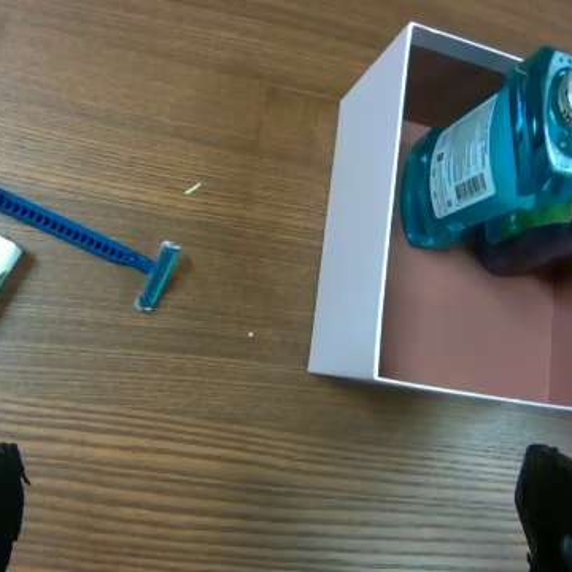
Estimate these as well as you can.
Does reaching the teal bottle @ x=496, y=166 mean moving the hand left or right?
right
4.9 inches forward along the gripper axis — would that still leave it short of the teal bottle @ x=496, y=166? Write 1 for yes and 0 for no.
1
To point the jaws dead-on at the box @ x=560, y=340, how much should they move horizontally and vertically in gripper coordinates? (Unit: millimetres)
right: 211 millimetres, then down: 128 millimetres
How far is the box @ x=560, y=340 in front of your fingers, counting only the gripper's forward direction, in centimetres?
24.9 centimetres
